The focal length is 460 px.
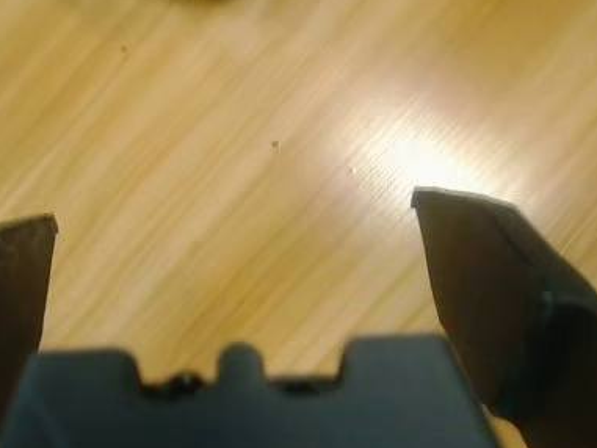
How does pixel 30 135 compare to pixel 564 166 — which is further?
pixel 564 166

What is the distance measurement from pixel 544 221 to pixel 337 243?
114 millimetres

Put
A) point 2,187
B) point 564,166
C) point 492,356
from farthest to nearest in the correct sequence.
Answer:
point 564,166 → point 2,187 → point 492,356

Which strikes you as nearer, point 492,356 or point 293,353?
point 492,356

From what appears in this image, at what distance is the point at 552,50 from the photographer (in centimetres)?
28.4

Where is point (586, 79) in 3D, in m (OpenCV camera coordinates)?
(0.158, -0.080, 0.286)

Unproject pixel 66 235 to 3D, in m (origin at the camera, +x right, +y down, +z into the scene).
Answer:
(-0.127, 0.006, 0.240)

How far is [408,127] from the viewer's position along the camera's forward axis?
27.1 centimetres

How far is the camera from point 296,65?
264 millimetres

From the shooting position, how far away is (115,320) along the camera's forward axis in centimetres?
24.2

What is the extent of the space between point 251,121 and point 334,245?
82 millimetres

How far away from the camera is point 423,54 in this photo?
0.274 metres

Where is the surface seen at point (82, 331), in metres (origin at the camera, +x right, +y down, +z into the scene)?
(-0.118, 0.059, 0.239)

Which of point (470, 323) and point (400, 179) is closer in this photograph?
point (470, 323)

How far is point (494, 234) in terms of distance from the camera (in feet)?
0.313

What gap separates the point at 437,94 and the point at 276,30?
0.314 ft

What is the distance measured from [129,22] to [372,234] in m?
0.178

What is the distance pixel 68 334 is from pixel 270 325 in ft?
0.367

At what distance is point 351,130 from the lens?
26.7 cm

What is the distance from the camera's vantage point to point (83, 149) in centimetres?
24.4

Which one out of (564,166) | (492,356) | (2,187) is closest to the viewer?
(492,356)

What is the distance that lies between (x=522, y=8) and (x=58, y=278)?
0.297 meters

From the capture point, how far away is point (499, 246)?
93 mm
